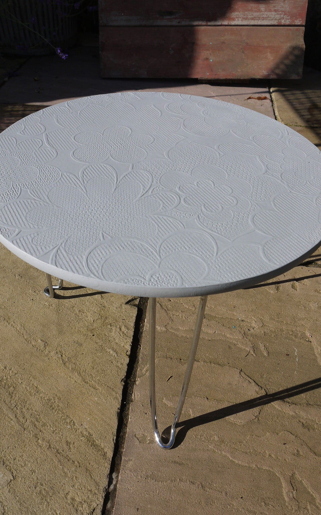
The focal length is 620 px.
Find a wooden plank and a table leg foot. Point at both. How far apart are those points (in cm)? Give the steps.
Wooden plank: at (202, 51), depth ≈ 203.9 cm
Table leg foot: at (187, 372), depth ≈ 115.1 cm
Gap across the image ≈ 89.6 cm
Depth gap = 203.9 − 115.1 = 88.8 cm
Distance = √(gap across the image² + depth gap²) = √(89.6² + 88.8²) = 126.1 cm
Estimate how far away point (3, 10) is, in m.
2.186
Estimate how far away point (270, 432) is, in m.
1.208
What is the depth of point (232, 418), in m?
1.224
